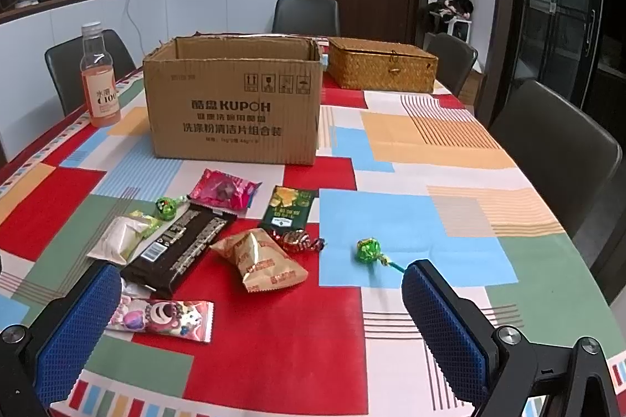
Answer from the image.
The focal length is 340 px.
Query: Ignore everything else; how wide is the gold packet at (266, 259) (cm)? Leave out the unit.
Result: 6.9
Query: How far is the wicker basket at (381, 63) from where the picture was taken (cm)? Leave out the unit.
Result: 72.8
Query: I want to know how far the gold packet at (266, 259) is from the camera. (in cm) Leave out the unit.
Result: 28.1
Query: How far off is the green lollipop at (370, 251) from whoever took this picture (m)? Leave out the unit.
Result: 0.308
